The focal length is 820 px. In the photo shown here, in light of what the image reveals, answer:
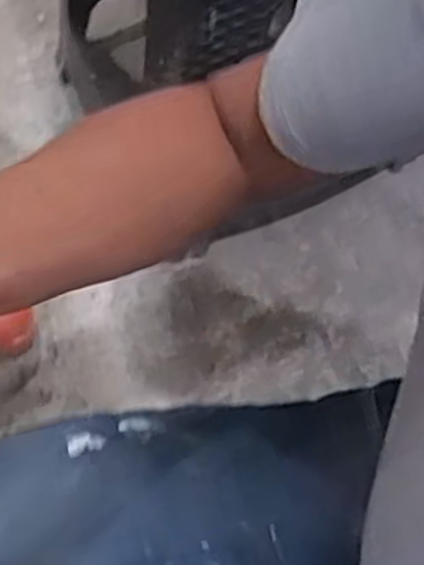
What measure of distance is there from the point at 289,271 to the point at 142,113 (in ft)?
1.804

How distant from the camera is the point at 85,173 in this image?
38.8 cm

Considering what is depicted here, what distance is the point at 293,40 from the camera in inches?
15.90

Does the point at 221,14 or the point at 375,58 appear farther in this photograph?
the point at 221,14

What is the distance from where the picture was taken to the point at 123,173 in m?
0.397

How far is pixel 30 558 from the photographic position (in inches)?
21.47

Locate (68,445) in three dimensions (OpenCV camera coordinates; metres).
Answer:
(-0.103, 0.116, 0.589)

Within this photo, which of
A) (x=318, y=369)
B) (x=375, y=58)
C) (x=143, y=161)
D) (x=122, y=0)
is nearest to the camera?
(x=375, y=58)

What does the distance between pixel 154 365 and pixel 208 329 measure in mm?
74

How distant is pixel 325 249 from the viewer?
97.6 centimetres

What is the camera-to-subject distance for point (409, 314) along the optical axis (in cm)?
96.5

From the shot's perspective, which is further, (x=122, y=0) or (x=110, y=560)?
(x=122, y=0)

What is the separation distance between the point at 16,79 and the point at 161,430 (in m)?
0.621

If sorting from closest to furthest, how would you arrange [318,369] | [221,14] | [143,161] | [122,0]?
[143,161] < [221,14] < [318,369] < [122,0]

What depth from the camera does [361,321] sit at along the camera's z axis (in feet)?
3.160

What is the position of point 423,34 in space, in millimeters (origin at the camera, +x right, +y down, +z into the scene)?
(84, -100, 328)

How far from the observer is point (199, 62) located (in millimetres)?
686

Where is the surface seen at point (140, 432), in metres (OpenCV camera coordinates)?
(-0.052, 0.107, 0.594)

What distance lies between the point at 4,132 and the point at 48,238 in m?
0.683

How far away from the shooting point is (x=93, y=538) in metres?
0.544

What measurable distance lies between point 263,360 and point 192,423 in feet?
1.103

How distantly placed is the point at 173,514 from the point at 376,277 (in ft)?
1.662
